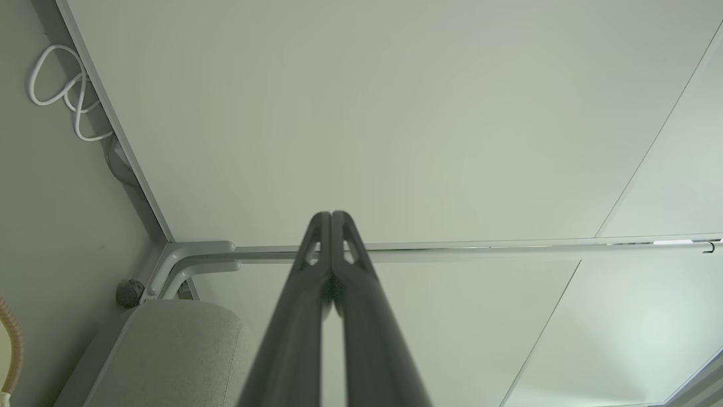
When you look at this photo, can you tell me which of the two, point <541, 109> or point <511, 380>, is positioned farther away from the camera that took it?
point <511, 380>
Does point <664, 348> appear deeper in the image than point <579, 191>?
yes
What's the distance between point <579, 191> and point <214, 111>, in mm?
about 865 millimetres
What's the depth to point <472, 119>, in mm?
about 685 millimetres
Along the viewing direction, how far away is point <81, 288>, in mm?
about 604 millimetres
What is the distance between point <472, 119> and point <664, 348>, measured point to point, in mm?
about 1313 millimetres
How far off is point <214, 111> from whoever took this picture, in mm?
about 632 millimetres
Estimate the distance that separates point <511, 380> and point <81, 288>. Measure in mm.
about 1500 millimetres
